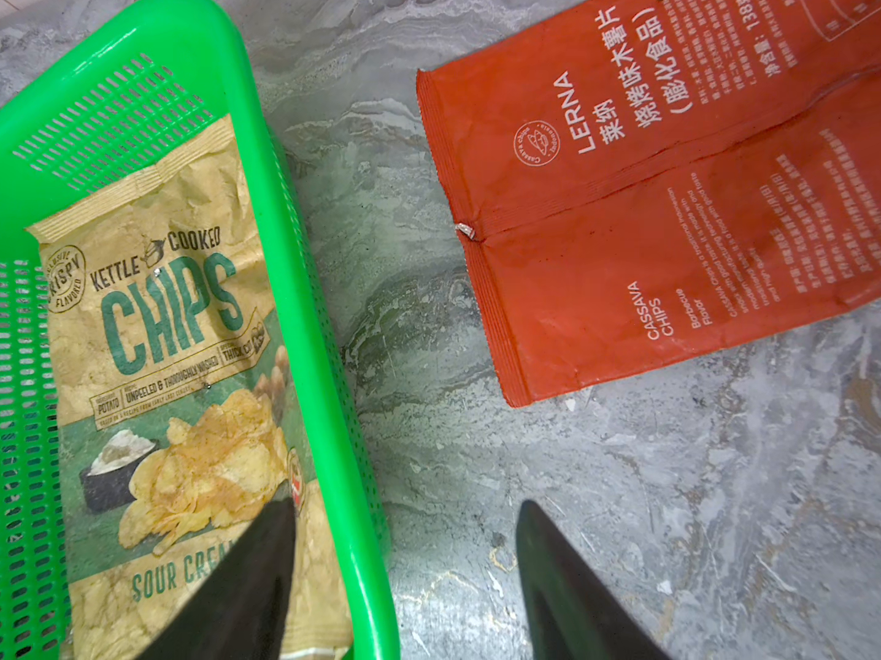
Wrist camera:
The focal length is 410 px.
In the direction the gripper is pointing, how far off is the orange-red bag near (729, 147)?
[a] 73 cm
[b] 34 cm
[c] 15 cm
[c] 15 cm
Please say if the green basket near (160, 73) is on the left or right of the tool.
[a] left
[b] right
[a] left
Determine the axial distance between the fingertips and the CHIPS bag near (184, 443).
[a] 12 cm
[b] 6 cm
[a] 12 cm
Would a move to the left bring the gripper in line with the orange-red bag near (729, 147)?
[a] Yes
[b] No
[b] No
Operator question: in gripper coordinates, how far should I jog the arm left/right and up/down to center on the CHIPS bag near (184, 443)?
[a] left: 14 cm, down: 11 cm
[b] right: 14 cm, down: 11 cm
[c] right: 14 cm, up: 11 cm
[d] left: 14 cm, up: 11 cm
[a] left: 14 cm, down: 11 cm
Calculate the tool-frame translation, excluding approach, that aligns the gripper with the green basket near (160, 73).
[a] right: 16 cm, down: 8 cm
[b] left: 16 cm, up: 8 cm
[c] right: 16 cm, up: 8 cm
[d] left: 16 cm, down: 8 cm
[b] left: 16 cm, up: 8 cm
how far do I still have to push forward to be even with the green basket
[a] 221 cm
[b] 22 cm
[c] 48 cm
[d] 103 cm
[b] 22 cm
